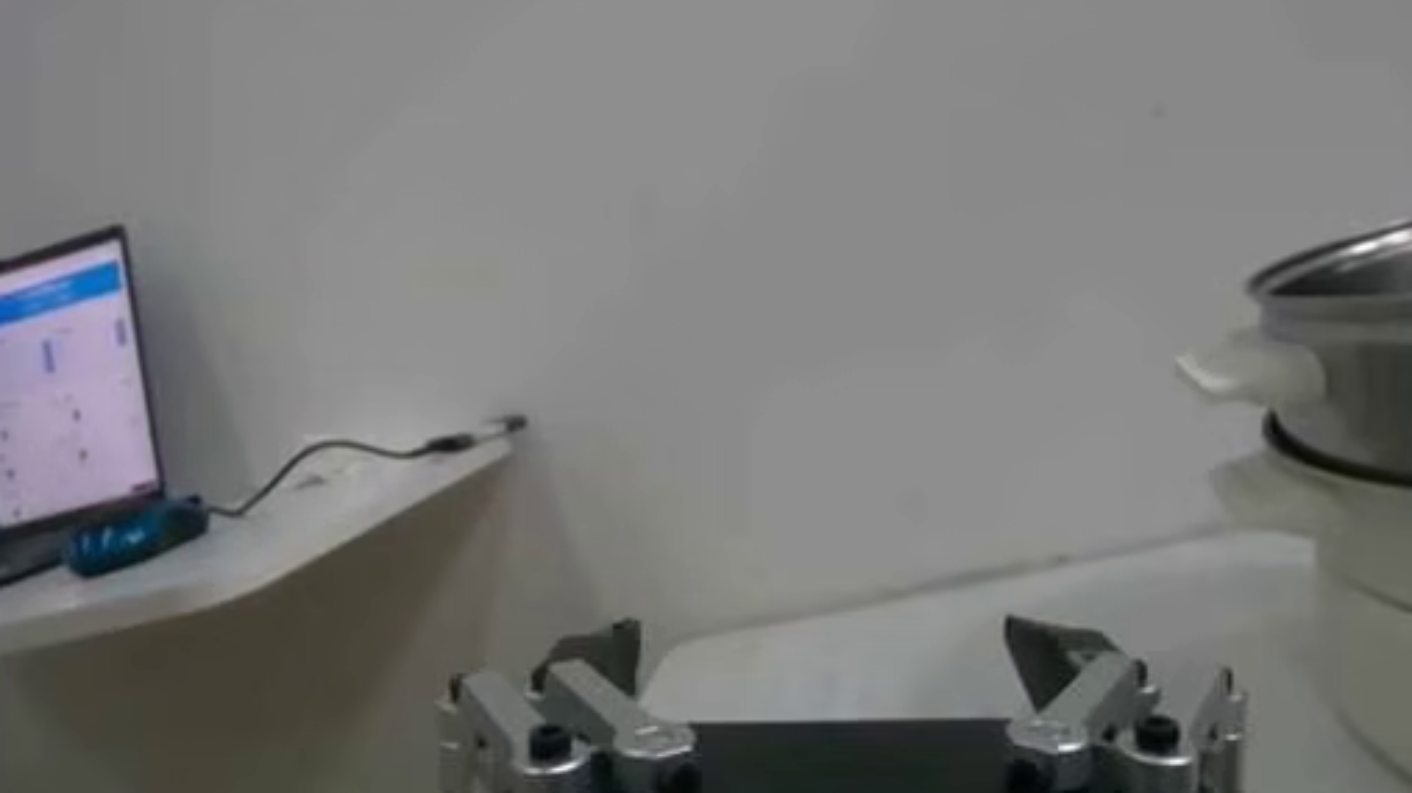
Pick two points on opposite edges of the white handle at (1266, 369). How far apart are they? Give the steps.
Real size: about 6.7 cm
Endpoints: (1176, 360), (1323, 376)
Apparent size = sqrt((1323 - 1176)^2 + (376 - 360)^2) = 148 px
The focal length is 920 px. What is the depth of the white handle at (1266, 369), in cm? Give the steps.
Distance = focal length * real size / apparent size = 920 * 6.7 / 148 = 41.6 cm
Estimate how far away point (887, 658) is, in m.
0.647
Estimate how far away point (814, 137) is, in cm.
70.2
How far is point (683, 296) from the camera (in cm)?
74.3
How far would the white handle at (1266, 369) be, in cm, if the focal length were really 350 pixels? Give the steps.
Distance = focal length * real size / apparent size = 350 * 6.7 / 148 = 15.8 cm
